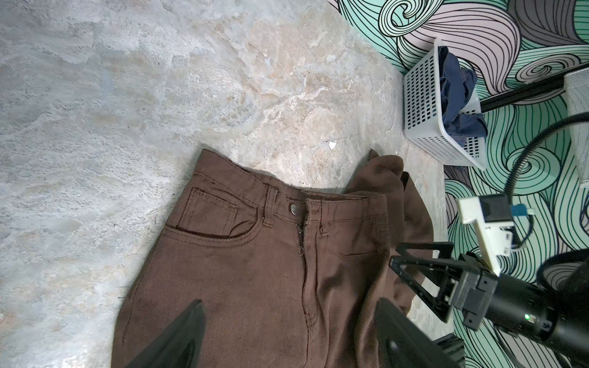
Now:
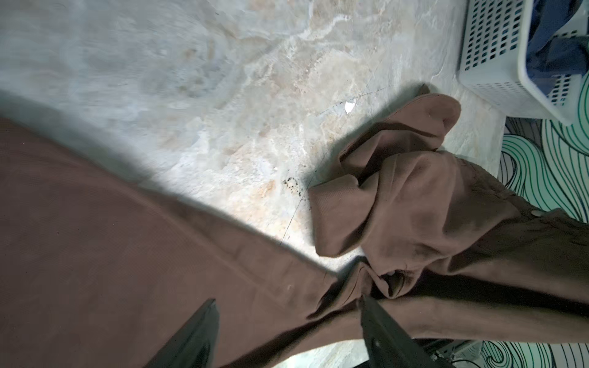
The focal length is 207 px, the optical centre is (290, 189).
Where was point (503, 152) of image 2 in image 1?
[447, 192]
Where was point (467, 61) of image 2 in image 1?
[409, 123]
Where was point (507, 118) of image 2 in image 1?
[444, 166]
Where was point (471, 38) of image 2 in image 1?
[409, 109]
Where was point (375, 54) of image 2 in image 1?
[347, 113]
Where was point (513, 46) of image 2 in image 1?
[434, 114]
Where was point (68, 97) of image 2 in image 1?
[152, 116]
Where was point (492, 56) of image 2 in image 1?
[423, 120]
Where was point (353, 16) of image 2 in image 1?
[331, 88]
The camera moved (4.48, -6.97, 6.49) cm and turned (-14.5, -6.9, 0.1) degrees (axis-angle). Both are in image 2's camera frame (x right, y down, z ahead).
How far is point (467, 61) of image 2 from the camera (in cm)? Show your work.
In image 1: (409, 123)
Lens distortion: small, but non-square pixels can throw off triangulation
Estimated depth ~ 40.3 cm
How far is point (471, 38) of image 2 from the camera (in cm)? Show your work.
In image 1: (409, 109)
Lens distortion: small, but non-square pixels can throw off triangulation
Estimated depth ~ 39.9 cm
